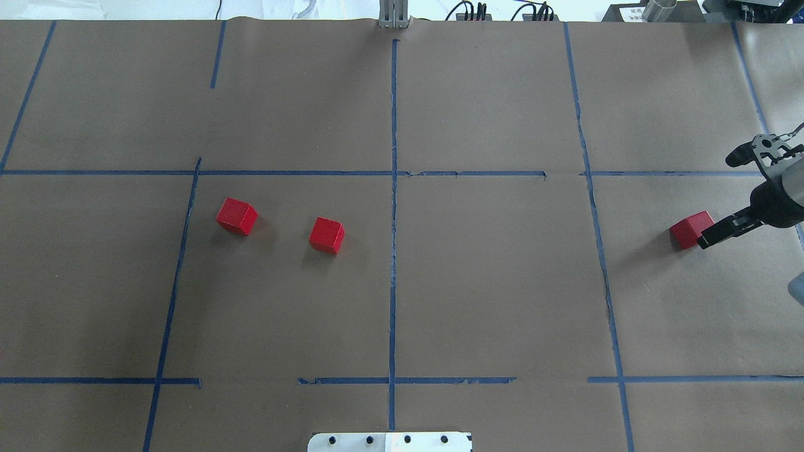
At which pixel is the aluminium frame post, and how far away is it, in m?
(393, 14), 0.993 m
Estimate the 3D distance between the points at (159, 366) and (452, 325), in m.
0.52
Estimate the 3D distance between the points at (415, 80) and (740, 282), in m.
0.76
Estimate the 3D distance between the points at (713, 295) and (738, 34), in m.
0.65
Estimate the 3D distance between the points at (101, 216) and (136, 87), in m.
0.31
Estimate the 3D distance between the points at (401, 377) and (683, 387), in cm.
48.8
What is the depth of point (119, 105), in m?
0.95
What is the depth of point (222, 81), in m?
0.97
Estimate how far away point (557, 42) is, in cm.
102.2
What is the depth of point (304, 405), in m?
0.74
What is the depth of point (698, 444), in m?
0.73
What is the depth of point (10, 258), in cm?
82.2
